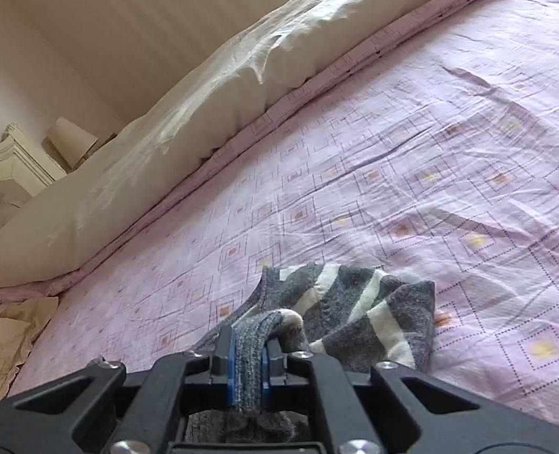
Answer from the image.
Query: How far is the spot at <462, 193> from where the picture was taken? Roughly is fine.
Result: Approximately 25cm.
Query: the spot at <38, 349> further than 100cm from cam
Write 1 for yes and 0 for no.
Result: 0
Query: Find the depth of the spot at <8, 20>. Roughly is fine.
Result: Somewhere near 180cm.
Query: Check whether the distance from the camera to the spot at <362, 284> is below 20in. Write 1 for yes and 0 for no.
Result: 1
